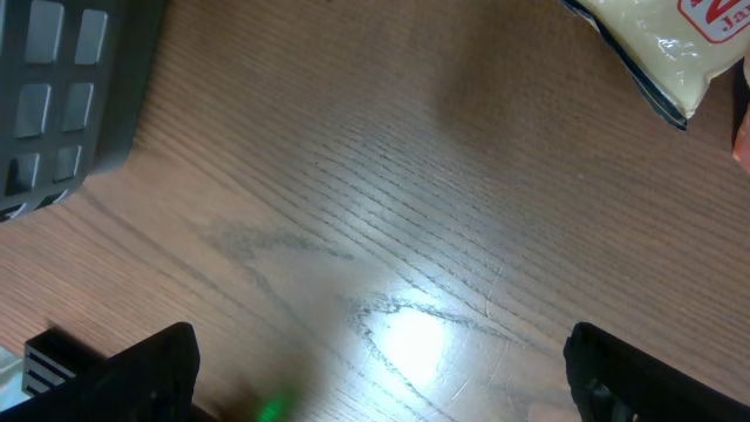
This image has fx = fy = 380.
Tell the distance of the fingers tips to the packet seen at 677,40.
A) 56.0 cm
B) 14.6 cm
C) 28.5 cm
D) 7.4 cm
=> B
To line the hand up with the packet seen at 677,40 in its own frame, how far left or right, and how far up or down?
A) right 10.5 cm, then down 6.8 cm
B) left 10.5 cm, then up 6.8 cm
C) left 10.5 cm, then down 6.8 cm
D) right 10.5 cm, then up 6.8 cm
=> D
